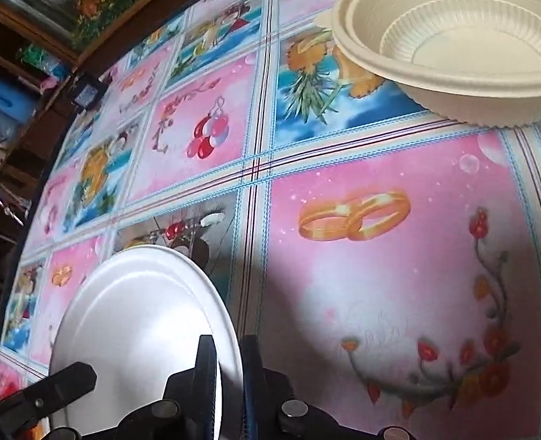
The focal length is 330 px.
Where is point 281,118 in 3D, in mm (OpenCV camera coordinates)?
(8, -64, 202)

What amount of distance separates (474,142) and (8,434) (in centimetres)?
24.0

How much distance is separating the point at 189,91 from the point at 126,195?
4.47 inches

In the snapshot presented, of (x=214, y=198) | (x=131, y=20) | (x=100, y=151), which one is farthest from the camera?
(x=131, y=20)

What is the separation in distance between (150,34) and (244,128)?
42.2cm

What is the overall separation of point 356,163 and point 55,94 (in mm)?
1533

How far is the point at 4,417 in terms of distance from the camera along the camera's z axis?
8.5 cm

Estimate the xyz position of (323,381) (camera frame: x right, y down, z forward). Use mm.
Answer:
(23, 63, 120)

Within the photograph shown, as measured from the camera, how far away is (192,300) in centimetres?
13.9

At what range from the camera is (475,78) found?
3.27 inches

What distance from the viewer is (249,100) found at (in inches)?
9.06

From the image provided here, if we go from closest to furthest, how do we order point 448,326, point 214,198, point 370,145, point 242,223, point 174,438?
1. point 174,438
2. point 448,326
3. point 370,145
4. point 242,223
5. point 214,198

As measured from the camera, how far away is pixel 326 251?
0.15 metres

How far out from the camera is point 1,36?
0.99 metres

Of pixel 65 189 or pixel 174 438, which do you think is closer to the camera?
pixel 174 438

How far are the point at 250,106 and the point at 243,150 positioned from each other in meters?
0.04

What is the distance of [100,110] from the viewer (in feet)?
1.47

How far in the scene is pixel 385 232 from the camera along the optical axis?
136mm

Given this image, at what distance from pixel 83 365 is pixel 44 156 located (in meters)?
1.80

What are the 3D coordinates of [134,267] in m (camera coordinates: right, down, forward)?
(-0.063, 0.021, 0.144)

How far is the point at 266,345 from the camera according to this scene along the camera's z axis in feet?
0.46

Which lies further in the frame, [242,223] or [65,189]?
[65,189]

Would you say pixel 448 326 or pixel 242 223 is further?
pixel 242 223
